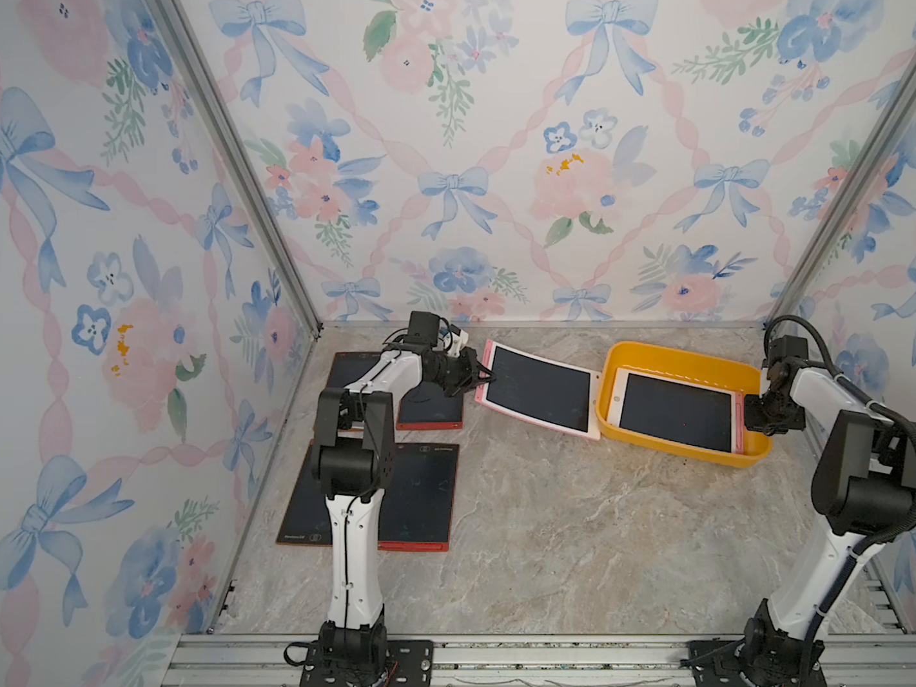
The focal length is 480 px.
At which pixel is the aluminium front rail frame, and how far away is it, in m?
(481, 686), 0.742 m
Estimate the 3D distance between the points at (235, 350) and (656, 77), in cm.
93.1
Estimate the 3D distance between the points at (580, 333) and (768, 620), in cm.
72.8
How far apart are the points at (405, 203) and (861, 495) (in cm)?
92.3
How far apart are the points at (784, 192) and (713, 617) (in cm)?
83.3
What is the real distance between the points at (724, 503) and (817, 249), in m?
0.598
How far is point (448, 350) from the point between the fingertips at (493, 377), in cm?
13.1
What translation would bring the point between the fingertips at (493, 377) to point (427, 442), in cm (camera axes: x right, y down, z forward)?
-13.8, 13.6, -2.0
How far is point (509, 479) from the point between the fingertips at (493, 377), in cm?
21.7
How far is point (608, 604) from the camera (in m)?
0.820
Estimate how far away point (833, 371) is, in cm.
71.0
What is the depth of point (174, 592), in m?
0.765
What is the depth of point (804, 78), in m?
0.829
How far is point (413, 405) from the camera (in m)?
1.077
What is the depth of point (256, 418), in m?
1.004
